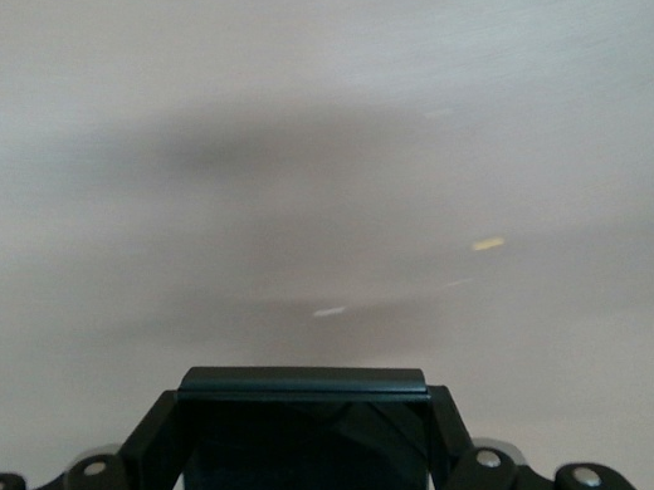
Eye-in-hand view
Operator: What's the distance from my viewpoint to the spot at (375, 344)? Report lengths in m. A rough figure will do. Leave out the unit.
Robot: 0.24
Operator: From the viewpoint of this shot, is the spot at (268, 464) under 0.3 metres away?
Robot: Yes
